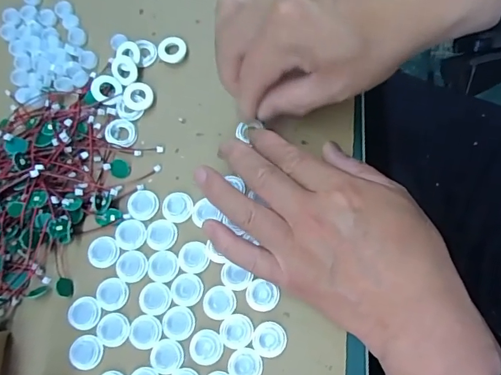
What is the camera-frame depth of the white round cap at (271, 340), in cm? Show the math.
Edge pixels: (269, 321), (269, 358)
True size parallel to the image plane ≈ 2.5 cm
Apparent size = 358 − 321 = 37 px
Focal length ≈ 440 px
Distance from the camera = focal length × true size / apparent size = 440 × 2.5 / 37 = 29.7 cm
